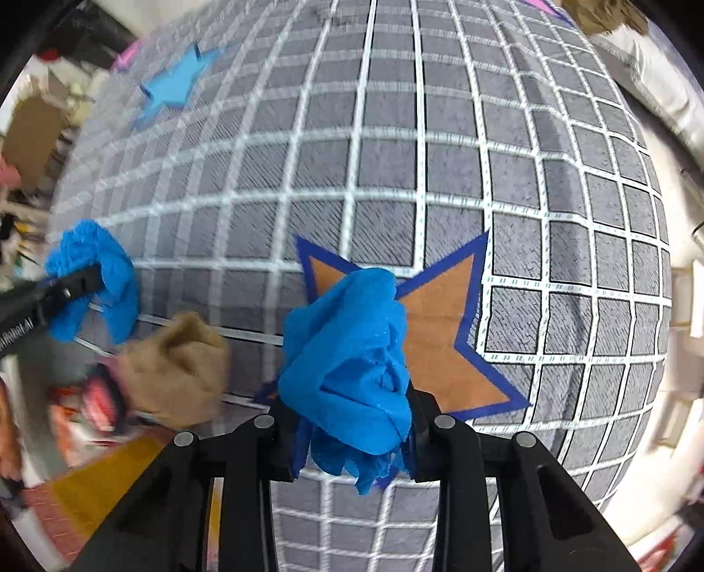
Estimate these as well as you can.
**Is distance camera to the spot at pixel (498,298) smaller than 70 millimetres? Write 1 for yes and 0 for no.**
0

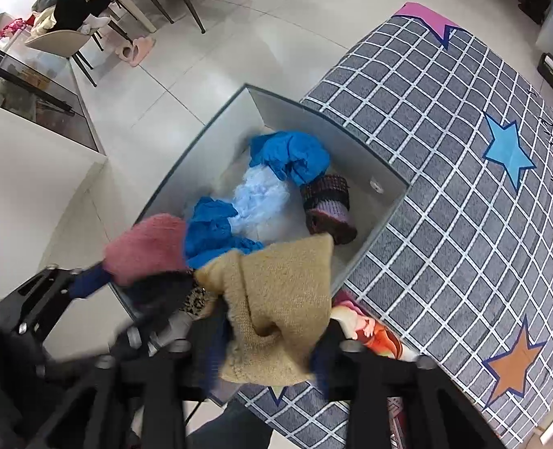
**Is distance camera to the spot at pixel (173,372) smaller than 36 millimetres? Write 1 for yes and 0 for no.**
0

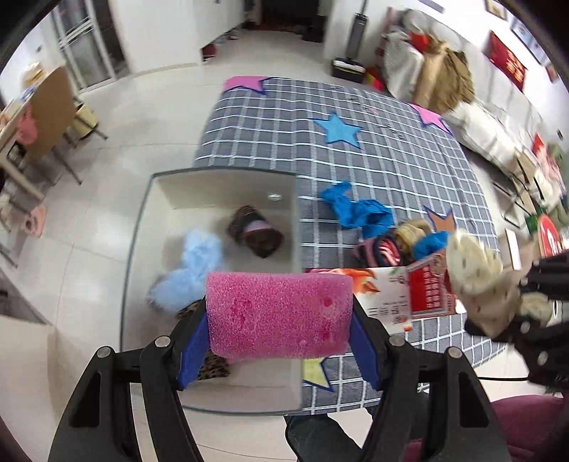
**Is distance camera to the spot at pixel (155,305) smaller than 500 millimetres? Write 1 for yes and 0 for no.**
1

